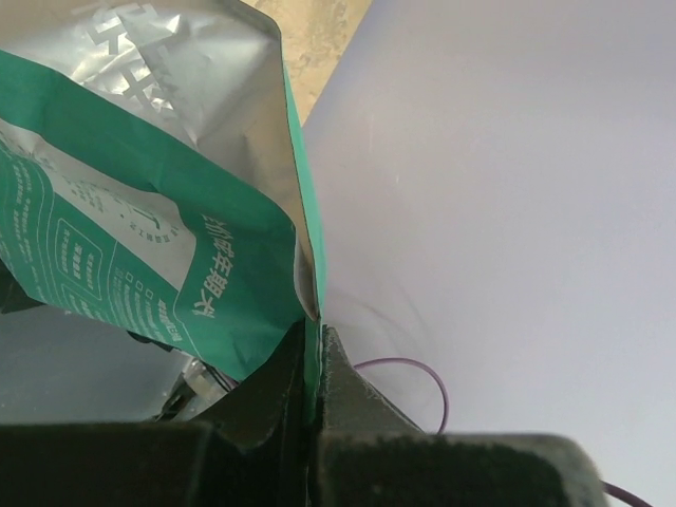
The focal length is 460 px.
### If I'm looking through this camera, how far away is the spot at pixel <342, 63>?
A) 1.163m
B) 1.958m
C) 3.296m
D) 0.691m
D) 0.691m

### Depth check: which is nearer the camera, the spot at pixel <622, 138> or the spot at pixel <405, 211>?
A) the spot at pixel <405, 211>
B) the spot at pixel <622, 138>
B) the spot at pixel <622, 138>

### Please report the distance between the lens and the spot at pixel <52, 417>.
A) 0.676m
B) 0.318m
A) 0.676m

### how far between the spot at pixel <141, 399> and the spot at pixel <342, 63>
A) 1.099m
B) 0.477m
C) 0.724m
D) 1.668m
C) 0.724m

### Of the spot at pixel <258, 294> and the spot at pixel <141, 399>, which is a longer way from the camera?
A) the spot at pixel <141, 399>
B) the spot at pixel <258, 294>
A) the spot at pixel <141, 399>

### Tell me the distance between the camera and the spot at pixel <322, 70>.
A) 0.360m
B) 1.213m
C) 2.229m
D) 0.660m
D) 0.660m

### how far the spot at pixel <52, 417> from the spot at pixel <405, 211>
A) 0.286m
B) 0.616m
C) 0.062m
D) 0.133m
B) 0.616m

